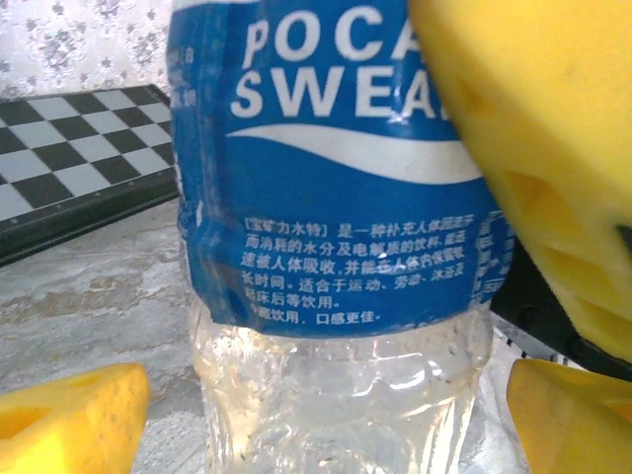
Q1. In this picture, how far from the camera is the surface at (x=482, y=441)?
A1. About 45.6 centimetres.

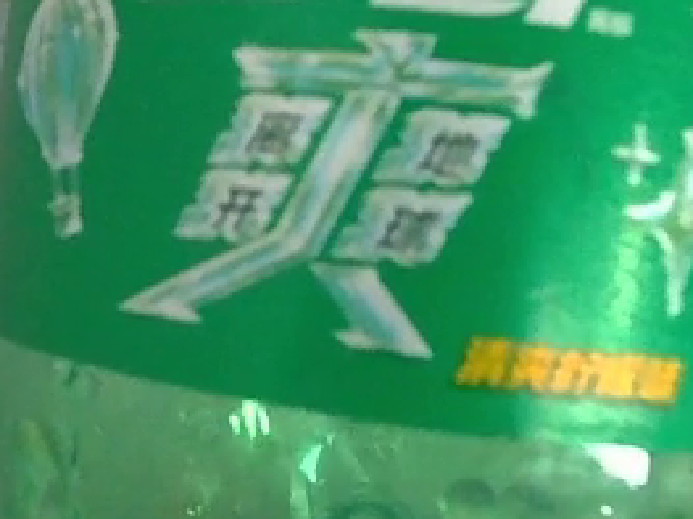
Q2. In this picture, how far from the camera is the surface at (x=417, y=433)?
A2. About 5.9 centimetres.

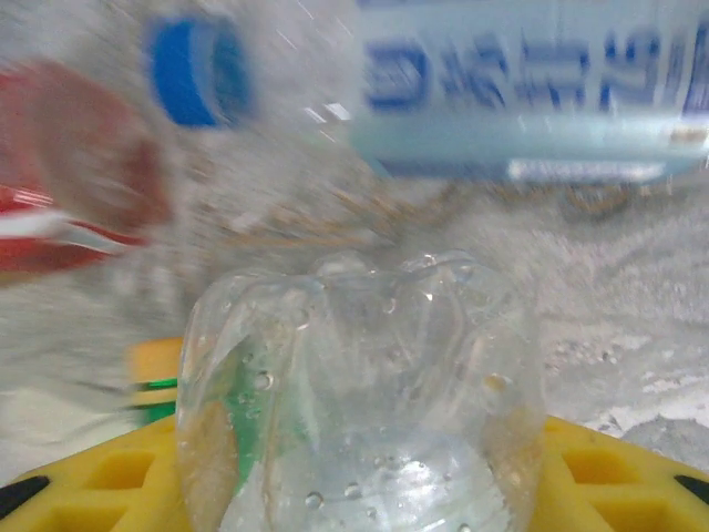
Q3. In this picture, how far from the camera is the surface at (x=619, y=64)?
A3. About 8.1 centimetres.

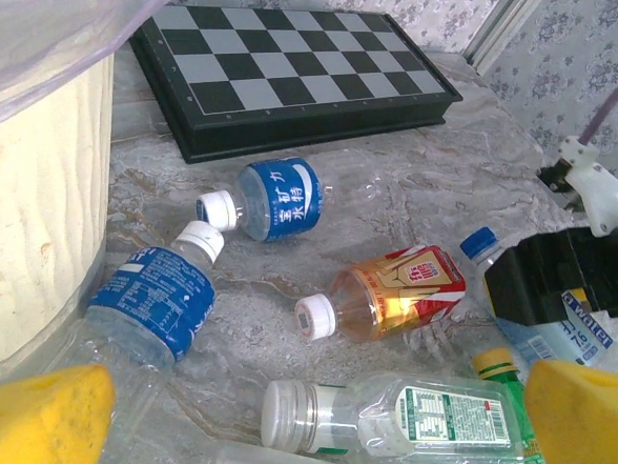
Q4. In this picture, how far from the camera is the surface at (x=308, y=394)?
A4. About 24.8 centimetres.

